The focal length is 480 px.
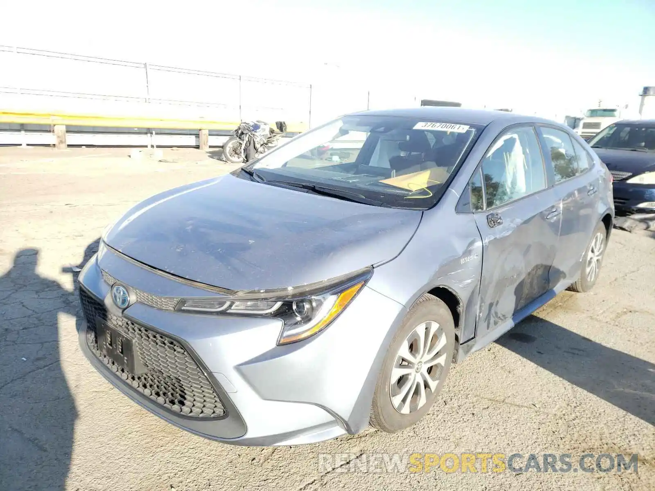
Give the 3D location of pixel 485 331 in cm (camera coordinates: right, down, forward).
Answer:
(96, 52, 293)

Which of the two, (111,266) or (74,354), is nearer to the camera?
(111,266)

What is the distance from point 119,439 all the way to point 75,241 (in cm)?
341

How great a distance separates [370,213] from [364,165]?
97 centimetres

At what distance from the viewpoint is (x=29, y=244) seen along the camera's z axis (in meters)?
5.04

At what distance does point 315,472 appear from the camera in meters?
2.27

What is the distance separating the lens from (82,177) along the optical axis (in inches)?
361

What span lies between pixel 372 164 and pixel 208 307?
1.82m

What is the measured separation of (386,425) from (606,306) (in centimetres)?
305

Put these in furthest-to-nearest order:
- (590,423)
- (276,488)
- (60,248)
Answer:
(60,248), (590,423), (276,488)

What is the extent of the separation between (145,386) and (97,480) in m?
0.44

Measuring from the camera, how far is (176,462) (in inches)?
89.7

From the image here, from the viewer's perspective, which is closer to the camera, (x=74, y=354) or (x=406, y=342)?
(x=406, y=342)

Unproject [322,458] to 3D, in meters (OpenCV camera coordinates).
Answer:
(-0.02, 1.04, 2.37)

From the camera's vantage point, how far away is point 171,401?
2143 millimetres

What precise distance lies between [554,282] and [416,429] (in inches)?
74.2

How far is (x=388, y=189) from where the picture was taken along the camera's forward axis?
292 cm

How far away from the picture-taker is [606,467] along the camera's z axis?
2371 mm

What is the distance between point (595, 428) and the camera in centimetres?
266

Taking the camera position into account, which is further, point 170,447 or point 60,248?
point 60,248

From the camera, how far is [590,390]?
9.93 ft

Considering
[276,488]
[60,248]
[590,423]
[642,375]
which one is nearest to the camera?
[276,488]

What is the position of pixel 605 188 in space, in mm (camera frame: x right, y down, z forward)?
(2576, -525, 4469)
